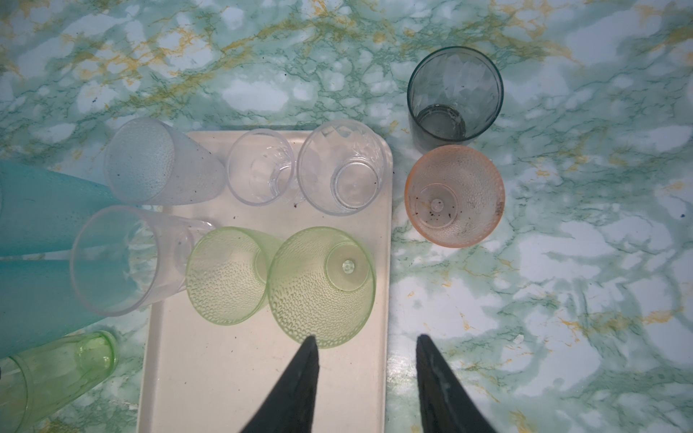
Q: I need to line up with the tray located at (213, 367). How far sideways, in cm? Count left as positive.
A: 16.9
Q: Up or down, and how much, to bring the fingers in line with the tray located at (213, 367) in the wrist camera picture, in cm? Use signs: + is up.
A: -18.3
